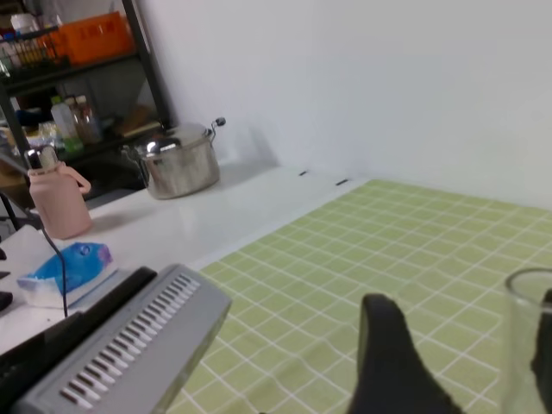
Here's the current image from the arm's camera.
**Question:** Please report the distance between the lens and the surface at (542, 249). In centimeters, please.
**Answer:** The surface at (542, 249) sits about 70.2 centimeters away.

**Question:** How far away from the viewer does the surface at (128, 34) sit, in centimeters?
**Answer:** The camera is 204.2 centimeters from the surface at (128, 34).

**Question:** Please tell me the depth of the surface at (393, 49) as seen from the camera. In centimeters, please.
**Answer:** The camera is 94.0 centimeters from the surface at (393, 49).

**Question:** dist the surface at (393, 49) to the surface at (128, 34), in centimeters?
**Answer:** approx 140.1 centimeters

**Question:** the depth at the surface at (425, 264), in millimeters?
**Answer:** Estimated at 730 millimeters.

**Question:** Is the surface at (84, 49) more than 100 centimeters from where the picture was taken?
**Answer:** yes

